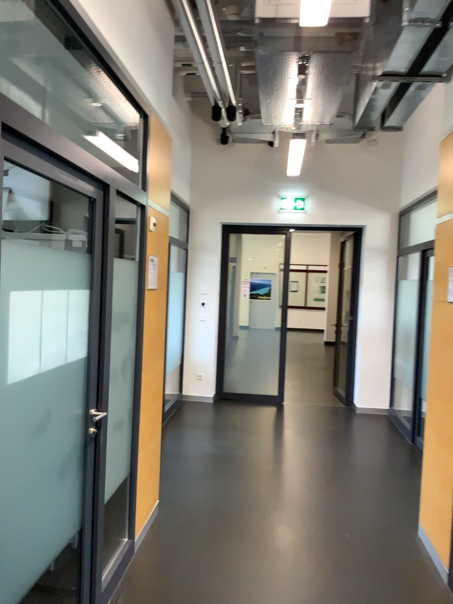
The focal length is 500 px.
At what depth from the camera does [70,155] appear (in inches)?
72.7

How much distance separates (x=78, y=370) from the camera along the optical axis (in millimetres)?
2121

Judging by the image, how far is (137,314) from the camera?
283cm

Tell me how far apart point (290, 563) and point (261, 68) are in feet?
11.0

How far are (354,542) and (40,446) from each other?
7.47 feet

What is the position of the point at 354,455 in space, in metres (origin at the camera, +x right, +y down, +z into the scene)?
(1.22, 1.52, 4.79)

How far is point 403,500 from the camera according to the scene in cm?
384

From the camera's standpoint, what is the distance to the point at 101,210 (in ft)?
7.40

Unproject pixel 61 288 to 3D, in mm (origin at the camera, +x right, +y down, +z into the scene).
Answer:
(-625, -29, 1915)

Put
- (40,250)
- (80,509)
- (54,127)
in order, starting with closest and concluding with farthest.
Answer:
(40,250)
(80,509)
(54,127)

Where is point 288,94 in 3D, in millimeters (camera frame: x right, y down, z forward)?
(513, -1656, 4145)

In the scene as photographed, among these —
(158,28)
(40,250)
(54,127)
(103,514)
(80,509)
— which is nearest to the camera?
(40,250)

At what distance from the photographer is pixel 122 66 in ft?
7.50

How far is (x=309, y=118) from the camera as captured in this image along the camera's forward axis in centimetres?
482

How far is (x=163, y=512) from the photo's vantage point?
11.4 feet

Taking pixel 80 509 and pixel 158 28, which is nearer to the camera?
pixel 80 509

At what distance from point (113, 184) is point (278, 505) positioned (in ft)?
8.58

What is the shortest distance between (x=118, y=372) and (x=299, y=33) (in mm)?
2220

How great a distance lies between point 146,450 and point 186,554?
644 millimetres

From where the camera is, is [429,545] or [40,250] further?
[429,545]

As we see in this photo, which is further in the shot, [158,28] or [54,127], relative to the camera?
[54,127]

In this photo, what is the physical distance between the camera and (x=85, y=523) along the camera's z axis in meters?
2.26

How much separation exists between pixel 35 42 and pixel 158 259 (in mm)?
1739
